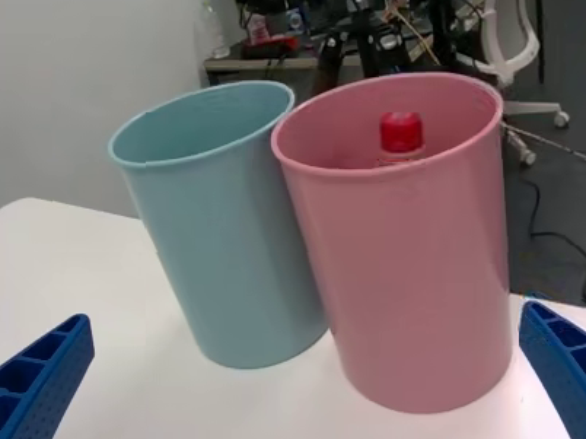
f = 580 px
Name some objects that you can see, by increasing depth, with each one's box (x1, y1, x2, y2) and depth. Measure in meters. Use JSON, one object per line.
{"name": "pink plastic bin", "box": [271, 73, 513, 413], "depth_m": 0.372}
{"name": "light blue plastic bin", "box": [108, 82, 327, 368], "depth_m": 0.427}
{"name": "clear plastic bottle", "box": [203, 1, 230, 58], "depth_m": 2.051}

